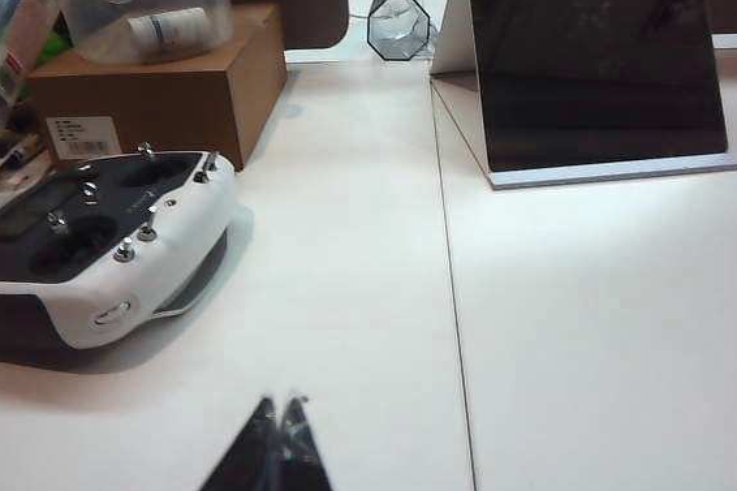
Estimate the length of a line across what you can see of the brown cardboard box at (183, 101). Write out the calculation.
Real span ≈ 26.7 cm
Opposite edges: (45, 139), (285, 74)
Span in the image = √((285 - 45)² + (139 - 74)²) = 249 px
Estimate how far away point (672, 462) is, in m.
0.255
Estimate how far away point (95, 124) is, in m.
0.514
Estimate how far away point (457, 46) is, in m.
0.632
